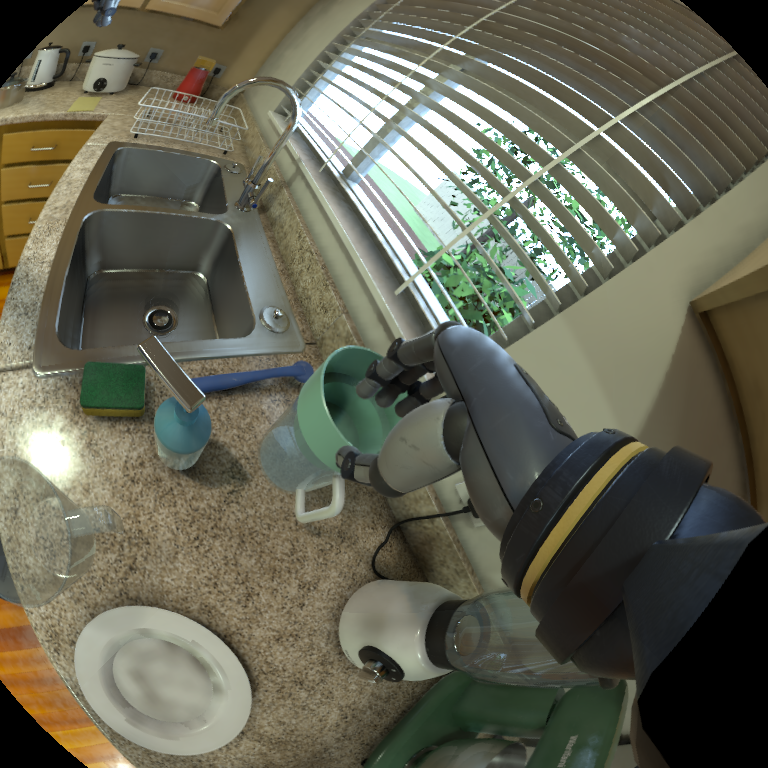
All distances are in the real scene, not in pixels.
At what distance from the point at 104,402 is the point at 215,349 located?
0.21 metres

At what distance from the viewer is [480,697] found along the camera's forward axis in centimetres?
29.7

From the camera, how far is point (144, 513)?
247 mm

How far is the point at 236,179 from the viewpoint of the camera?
67.8cm

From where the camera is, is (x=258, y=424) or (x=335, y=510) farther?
(x=258, y=424)

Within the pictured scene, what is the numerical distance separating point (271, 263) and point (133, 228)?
365 mm

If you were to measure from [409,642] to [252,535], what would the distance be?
24.7 cm

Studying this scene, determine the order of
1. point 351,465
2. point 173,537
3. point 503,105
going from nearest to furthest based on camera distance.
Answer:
point 351,465 < point 173,537 < point 503,105

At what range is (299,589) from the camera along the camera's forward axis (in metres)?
0.33

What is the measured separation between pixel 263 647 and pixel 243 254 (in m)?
0.73

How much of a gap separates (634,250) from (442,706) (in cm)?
79.0

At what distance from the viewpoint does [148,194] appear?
0.59m

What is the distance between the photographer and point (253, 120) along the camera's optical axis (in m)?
0.78

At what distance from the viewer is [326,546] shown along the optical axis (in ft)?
1.30

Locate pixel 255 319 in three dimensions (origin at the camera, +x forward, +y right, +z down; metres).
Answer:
(0.512, -0.245, -0.123)

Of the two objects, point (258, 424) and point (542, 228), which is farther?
point (258, 424)

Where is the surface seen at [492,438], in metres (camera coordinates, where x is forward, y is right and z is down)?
(0.081, 0.032, 0.016)

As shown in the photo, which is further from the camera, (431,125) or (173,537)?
(431,125)

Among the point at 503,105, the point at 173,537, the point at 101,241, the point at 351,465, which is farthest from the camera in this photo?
the point at 101,241

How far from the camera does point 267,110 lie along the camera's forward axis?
745 mm

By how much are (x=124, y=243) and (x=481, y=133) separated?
0.78m

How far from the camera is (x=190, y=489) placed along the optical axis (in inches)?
12.07

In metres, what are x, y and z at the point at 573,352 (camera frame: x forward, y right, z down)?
(0.318, 0.242, -0.040)
